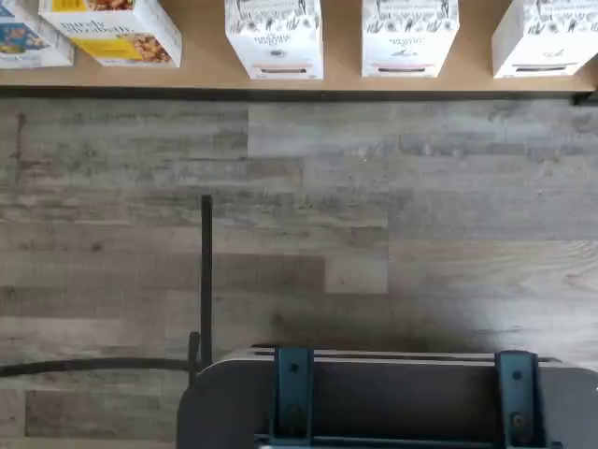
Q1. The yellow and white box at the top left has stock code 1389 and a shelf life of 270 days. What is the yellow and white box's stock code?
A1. Its stock code is 1389.

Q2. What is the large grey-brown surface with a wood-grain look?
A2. A plank floor

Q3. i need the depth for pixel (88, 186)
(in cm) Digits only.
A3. 100.8

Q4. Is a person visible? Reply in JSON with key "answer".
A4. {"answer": "no"}

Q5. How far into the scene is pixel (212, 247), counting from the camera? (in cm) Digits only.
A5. 97.9

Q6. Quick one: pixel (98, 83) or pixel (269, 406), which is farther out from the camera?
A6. pixel (98, 83)

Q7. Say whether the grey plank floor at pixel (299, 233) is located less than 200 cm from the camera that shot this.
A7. yes

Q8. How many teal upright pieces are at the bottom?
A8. There are two teal upright pieces.

